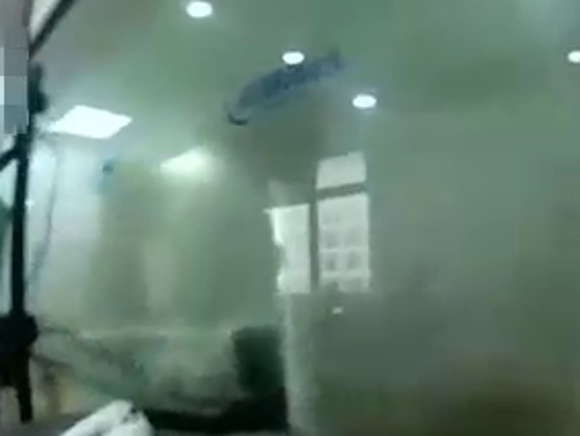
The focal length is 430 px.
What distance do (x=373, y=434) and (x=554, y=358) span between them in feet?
0.856

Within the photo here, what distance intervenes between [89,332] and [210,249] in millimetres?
564

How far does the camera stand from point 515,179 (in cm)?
42.4

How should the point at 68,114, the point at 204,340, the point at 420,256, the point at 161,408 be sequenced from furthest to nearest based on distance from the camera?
the point at 68,114 > the point at 204,340 > the point at 161,408 > the point at 420,256

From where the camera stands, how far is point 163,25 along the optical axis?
0.940 metres

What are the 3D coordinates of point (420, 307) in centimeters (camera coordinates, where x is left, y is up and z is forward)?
(-15.6, -10.1, 48.8)

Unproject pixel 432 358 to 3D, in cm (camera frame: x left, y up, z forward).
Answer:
(-17.1, -15.9, 46.8)

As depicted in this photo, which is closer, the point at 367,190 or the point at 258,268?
the point at 367,190

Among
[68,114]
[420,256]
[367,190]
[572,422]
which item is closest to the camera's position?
[572,422]

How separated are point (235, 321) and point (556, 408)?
1.678 ft

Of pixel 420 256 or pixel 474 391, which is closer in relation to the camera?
pixel 474 391

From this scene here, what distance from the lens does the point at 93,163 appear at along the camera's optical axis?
110.6 centimetres

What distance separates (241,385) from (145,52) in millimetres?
808

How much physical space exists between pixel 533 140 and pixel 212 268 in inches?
21.70

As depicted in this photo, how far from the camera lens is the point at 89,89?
1179 millimetres

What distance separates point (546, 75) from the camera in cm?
40.2

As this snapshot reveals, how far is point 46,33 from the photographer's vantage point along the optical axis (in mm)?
1613

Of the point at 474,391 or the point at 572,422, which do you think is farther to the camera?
the point at 474,391

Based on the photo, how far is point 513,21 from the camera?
42.6 cm

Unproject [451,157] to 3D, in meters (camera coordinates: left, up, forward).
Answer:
(-0.188, 0.075, 0.478)

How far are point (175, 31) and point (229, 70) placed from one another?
0.253 m

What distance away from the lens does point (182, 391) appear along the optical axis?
77.9 cm

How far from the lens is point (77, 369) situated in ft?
3.581
